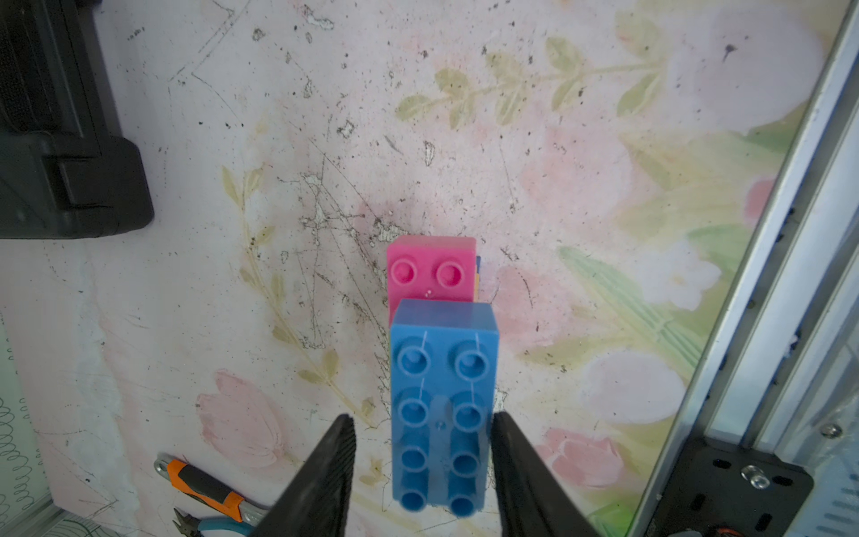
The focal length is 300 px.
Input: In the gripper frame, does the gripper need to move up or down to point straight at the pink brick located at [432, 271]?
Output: up
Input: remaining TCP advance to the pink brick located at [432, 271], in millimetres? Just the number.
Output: 29
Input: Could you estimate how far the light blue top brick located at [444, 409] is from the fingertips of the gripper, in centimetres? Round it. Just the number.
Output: 1
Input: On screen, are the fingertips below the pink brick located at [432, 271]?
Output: yes
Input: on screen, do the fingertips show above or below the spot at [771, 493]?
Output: above
